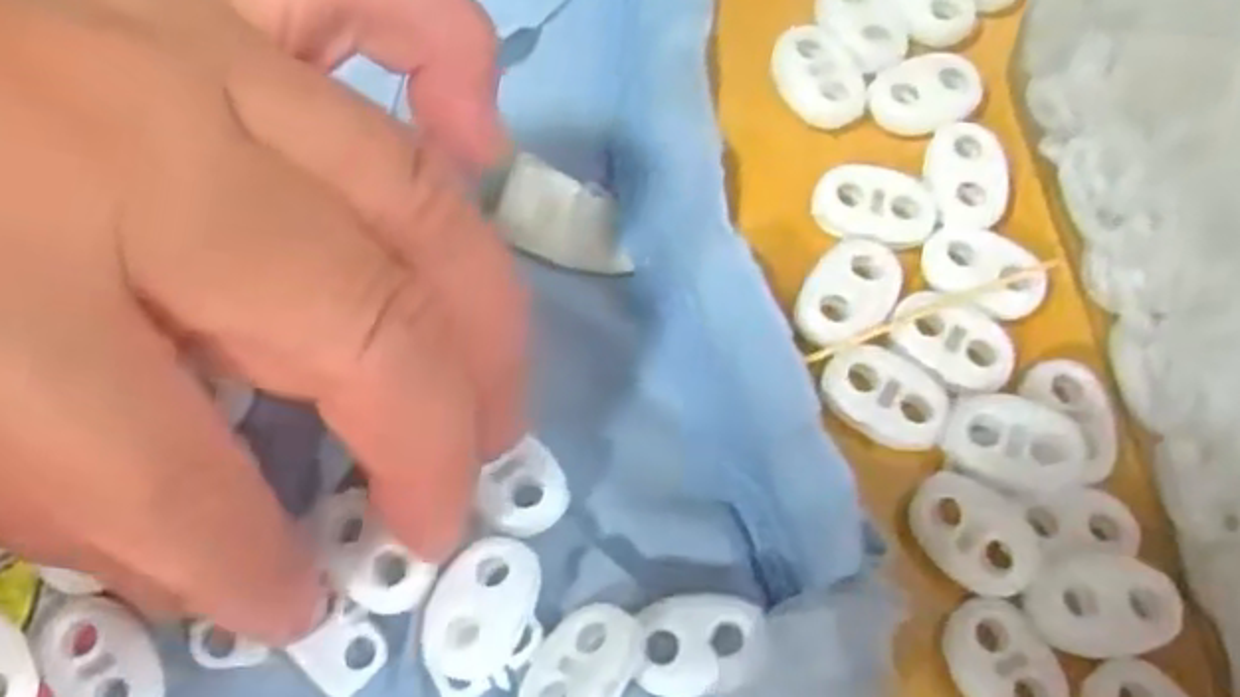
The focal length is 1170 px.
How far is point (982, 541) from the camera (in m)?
0.185
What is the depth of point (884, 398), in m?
0.198
